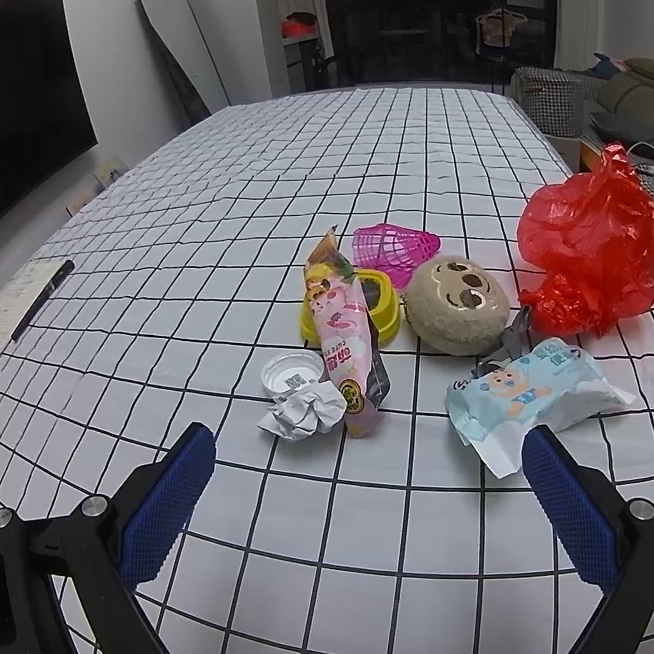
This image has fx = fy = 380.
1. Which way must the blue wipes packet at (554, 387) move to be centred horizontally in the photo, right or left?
left
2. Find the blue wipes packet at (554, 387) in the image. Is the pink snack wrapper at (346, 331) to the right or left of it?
left
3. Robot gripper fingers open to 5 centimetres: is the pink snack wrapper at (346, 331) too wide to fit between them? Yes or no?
No.
